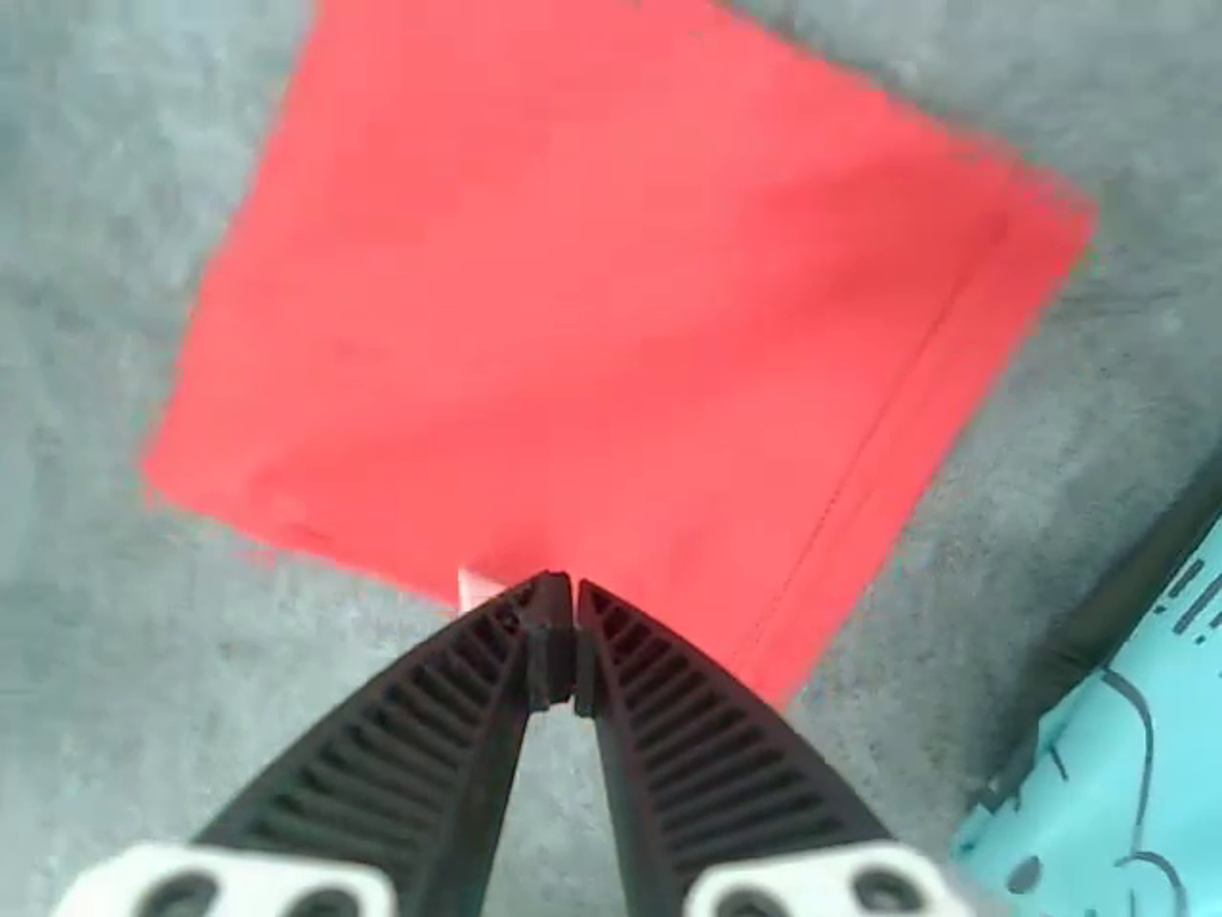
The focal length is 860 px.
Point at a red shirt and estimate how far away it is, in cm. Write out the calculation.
Pixel: (573, 304)
Edge pixels: (258, 174), (940, 463)
Size in pixels = √((940 - 258)² + (463 - 174)²) = 741 px
Physical size ≈ 18.8 cm
Distance from the camera = focal length × physical size / size in pixels = 860 × 18.8 / 741 = 21.8 cm
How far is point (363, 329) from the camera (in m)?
0.221
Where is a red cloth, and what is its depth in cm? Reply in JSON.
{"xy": [764, 383], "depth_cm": 22.4}
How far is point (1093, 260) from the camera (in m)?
0.215
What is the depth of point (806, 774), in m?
0.090
